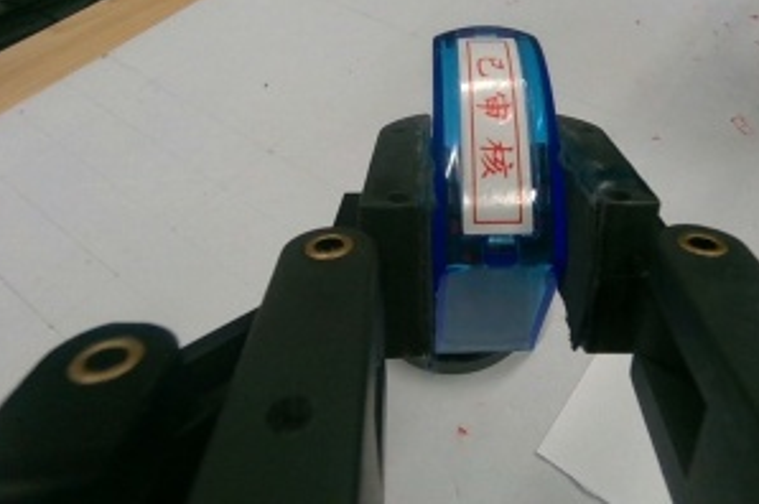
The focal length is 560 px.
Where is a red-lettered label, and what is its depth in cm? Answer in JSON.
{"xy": [497, 187], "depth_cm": 9.7}
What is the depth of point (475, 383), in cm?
20.6
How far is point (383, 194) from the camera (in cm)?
8.4
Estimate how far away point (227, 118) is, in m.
0.302
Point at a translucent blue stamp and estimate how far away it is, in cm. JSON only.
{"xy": [497, 222], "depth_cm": 9.6}
